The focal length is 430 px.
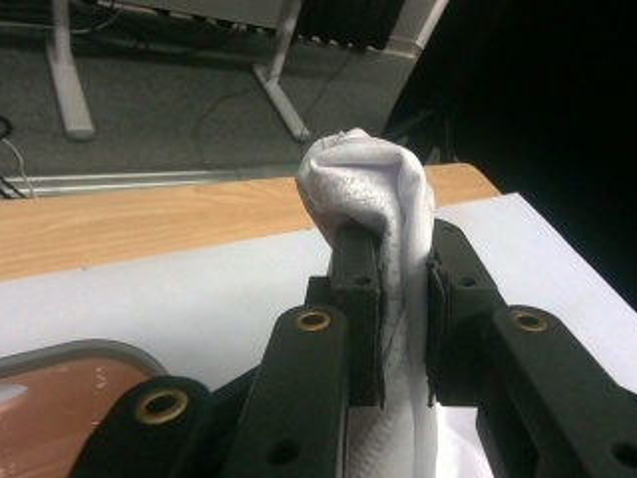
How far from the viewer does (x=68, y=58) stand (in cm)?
146.0

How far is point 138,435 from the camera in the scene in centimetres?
5.3

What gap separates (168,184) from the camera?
130.2 cm

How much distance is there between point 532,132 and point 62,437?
1.273 m

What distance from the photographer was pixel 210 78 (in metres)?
1.763

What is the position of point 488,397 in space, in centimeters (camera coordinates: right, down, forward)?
(2.9, 2.7, 7.1)

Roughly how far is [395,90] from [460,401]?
2.441 metres

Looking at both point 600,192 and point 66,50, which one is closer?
point 600,192

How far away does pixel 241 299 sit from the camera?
361 mm

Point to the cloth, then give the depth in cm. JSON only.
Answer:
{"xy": [371, 174], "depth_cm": 9.9}

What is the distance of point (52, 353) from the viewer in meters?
0.203

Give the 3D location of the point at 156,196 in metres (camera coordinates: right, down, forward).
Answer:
(-0.156, -0.042, 0.434)

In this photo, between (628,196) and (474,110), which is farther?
(474,110)

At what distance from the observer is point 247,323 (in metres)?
0.347

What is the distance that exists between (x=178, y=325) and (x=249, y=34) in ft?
6.979

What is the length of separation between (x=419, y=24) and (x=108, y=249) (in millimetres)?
2789

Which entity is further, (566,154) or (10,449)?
(566,154)

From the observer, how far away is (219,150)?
4.892 feet
